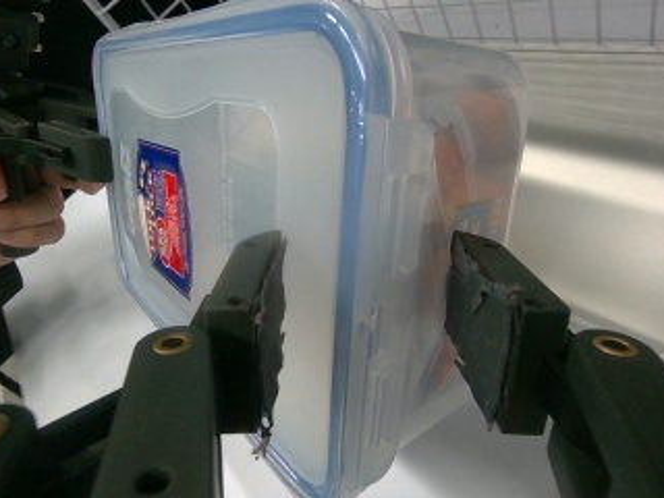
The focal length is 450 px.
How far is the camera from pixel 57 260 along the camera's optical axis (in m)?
0.447

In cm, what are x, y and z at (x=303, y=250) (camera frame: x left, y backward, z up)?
(0.6, -9.6, 0.0)

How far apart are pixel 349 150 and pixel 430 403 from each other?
0.278 feet

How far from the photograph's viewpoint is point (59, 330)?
1.207 feet

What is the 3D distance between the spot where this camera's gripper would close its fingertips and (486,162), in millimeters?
45

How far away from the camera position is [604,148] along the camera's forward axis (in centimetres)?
21.6

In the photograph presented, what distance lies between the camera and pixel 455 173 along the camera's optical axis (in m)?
0.104

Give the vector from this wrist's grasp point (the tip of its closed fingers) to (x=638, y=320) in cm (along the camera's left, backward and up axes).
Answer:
(-10.6, -5.4, -2.0)

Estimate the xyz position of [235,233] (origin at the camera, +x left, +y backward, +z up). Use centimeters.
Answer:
(2.9, -13.5, 0.5)

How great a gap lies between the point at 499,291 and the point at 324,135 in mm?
43

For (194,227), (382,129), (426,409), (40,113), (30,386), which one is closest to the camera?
(382,129)

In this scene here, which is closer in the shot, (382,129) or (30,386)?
(382,129)

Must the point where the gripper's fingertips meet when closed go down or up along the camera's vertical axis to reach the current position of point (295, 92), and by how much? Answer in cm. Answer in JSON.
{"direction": "up", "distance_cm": 3.9}

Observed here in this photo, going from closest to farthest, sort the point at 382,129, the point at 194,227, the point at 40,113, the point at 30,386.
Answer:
the point at 382,129 < the point at 194,227 < the point at 40,113 < the point at 30,386

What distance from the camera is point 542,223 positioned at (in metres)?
0.209

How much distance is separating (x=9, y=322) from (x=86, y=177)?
285 mm

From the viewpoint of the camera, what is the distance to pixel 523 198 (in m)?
0.222

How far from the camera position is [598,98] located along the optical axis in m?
0.236

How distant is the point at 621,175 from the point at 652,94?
0.176 ft

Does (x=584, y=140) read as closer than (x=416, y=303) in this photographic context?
No

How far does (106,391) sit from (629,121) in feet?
1.124

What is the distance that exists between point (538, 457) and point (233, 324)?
0.149 meters

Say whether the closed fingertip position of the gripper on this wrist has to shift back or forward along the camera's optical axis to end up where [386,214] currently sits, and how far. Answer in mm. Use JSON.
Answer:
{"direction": "back", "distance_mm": 28}

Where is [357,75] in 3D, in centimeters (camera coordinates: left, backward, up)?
(-0.5, -7.9, 3.0)

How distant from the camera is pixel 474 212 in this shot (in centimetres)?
12.0

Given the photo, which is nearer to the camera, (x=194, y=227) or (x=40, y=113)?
(x=194, y=227)

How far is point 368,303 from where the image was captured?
0.088 m
